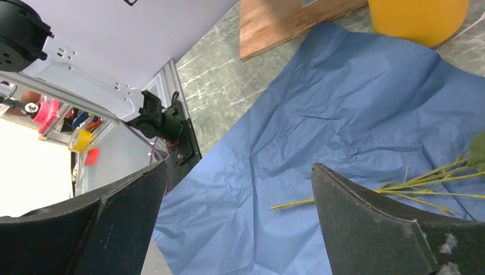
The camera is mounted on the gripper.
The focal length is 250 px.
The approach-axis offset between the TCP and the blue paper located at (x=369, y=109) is 19 centimeters.
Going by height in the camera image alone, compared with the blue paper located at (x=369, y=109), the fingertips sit lower.
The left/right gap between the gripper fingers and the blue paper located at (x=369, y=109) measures 19 centimeters to the right.
